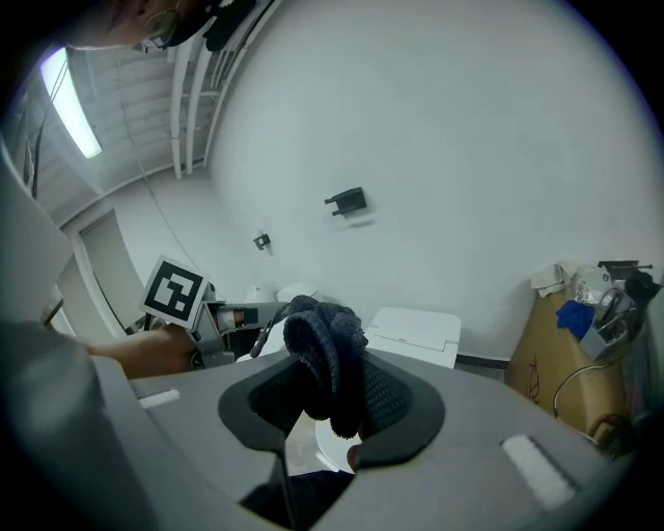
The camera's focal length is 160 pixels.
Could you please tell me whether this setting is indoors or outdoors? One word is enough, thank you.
Indoors

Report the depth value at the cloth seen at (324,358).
0.085 meters

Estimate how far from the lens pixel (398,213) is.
0.630 meters

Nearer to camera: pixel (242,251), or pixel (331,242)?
pixel (331,242)

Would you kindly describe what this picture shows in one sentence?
A gripper holds a dark, fuzzy piece of fabric in a white-walled room, with a black-and-white square marker on the left and a cardboard box topped with assorted items on the right.

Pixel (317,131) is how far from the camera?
0.633 meters

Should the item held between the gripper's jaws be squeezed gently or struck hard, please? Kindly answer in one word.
Gently

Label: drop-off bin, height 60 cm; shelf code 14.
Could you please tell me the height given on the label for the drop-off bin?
60 cm

